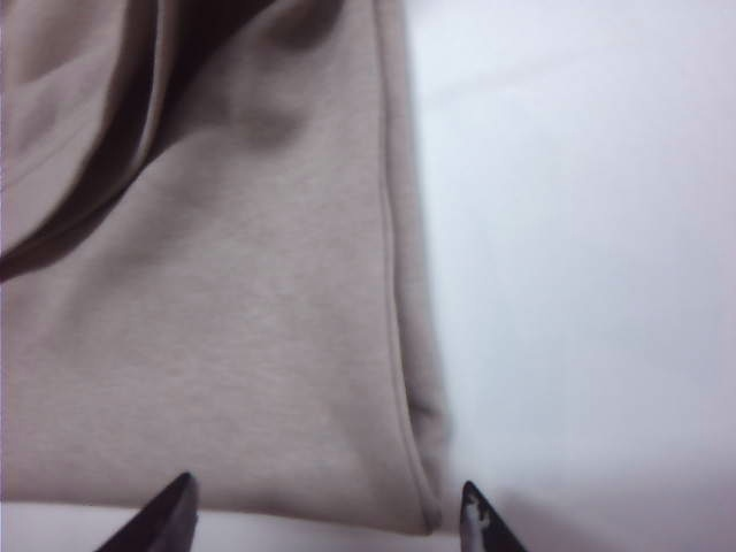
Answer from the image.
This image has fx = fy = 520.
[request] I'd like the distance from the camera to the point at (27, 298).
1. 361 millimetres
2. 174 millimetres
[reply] 2
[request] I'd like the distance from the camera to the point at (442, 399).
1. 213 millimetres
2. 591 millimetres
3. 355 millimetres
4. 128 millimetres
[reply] 4
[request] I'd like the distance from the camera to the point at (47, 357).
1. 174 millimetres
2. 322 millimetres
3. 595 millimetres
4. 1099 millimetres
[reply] 1
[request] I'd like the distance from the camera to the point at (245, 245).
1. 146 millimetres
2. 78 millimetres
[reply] 1
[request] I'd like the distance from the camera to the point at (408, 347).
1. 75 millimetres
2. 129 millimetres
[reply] 2
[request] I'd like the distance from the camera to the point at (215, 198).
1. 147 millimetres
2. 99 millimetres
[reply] 1
